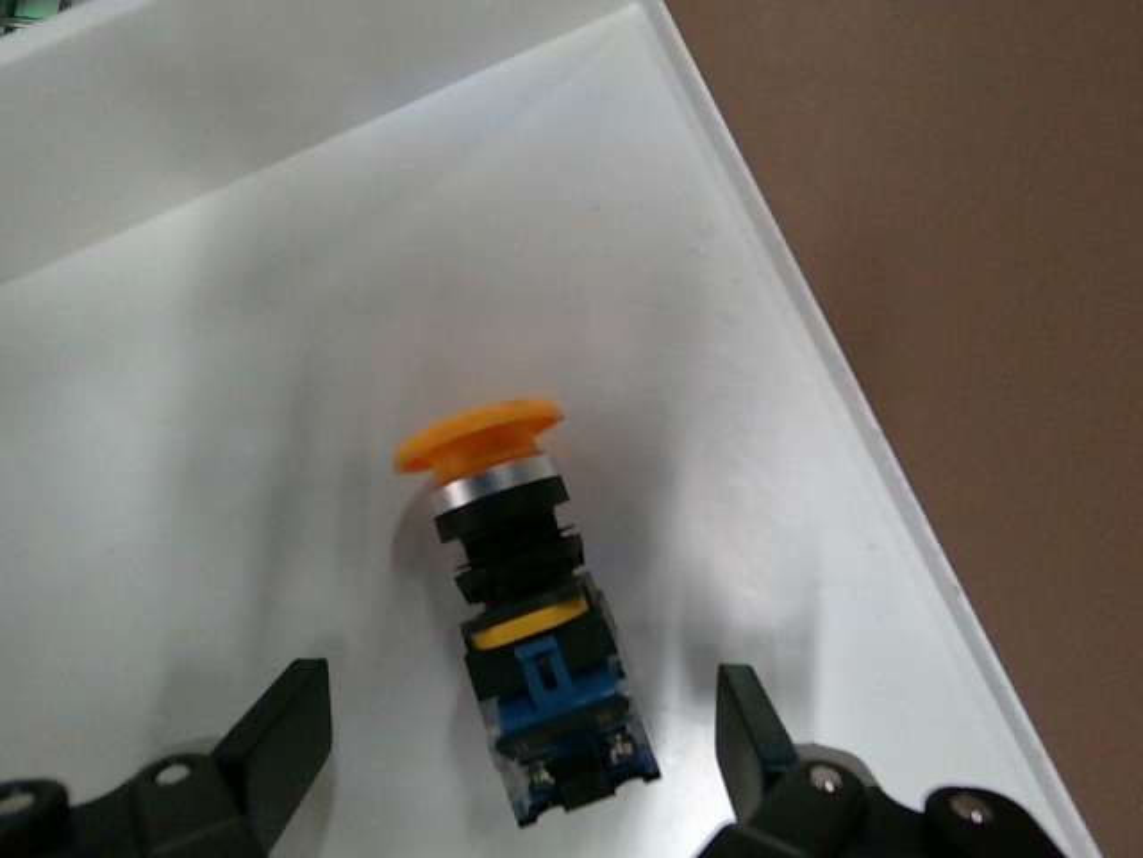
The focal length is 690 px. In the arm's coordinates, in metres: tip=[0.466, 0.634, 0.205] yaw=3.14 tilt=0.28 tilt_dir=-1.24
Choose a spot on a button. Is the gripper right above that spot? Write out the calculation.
Button: at (518, 608)
Where the gripper would land: (530, 683)
Error right in the picture ~ 0.004 m
Error up in the picture ~ 0.022 m
Picture right, in the arm's axes = (cos(yaw), sin(yaw)) = (cos(3.14), sin(3.14)) = (-1.000, 0.002)
Picture up, in the arm's axes = (-sin(yaw), cos(yaw)) = (-0.002, -1.000)
Move = error right * picture right + error up * picture up = 0.004 * (-1.000, 0.002) + 0.022 * (-0.002, -1.000) = (-0.004, -0.022) m
Target = tip + move = (0.466, 0.634) + (-0.004, -0.022) = (0.462, 0.612) m
Distance to move = sqrt((-0.004)**2 + (-0.022)**2) = 0.022 m
Lined up (within 0.02 m)? 0.022 >= 0.02, so no
